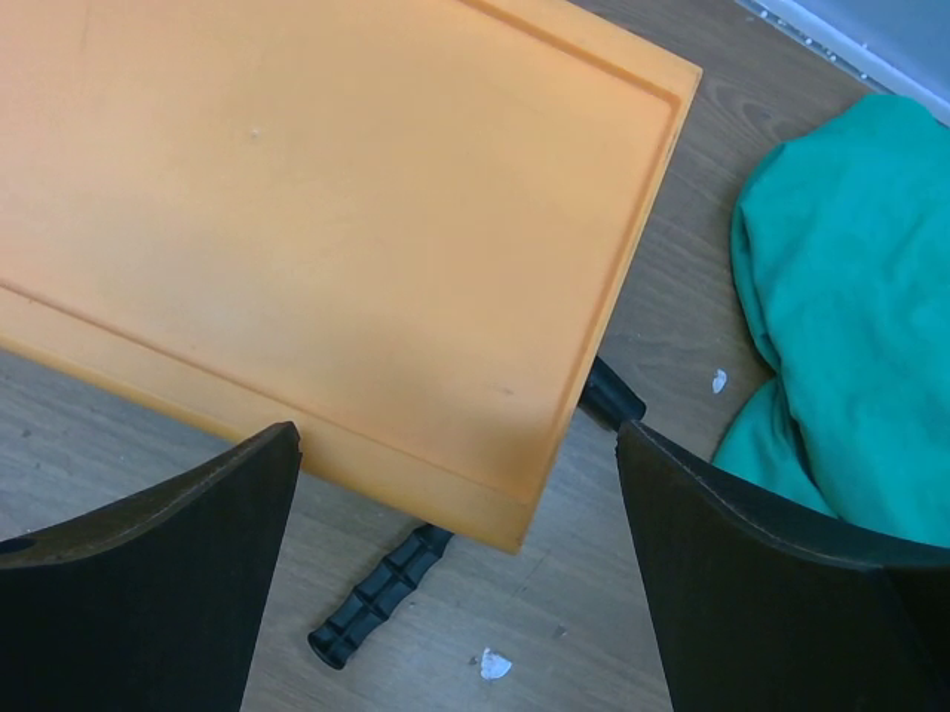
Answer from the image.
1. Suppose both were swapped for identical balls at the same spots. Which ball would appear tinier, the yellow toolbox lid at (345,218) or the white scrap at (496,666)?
the white scrap
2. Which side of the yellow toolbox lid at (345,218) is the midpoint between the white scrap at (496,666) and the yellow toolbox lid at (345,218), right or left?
right
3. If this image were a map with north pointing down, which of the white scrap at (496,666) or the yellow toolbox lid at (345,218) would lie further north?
the white scrap
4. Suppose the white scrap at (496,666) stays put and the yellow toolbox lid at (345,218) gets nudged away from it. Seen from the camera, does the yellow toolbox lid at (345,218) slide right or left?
left
